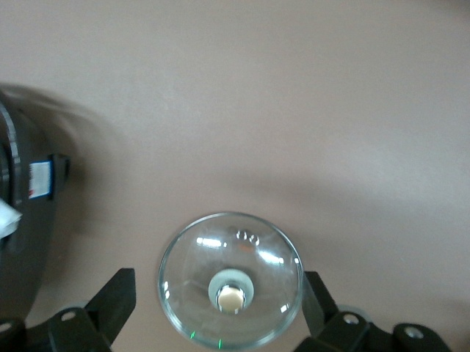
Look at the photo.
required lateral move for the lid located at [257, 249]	Right.
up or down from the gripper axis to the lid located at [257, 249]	Down.
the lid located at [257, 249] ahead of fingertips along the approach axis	30 cm.
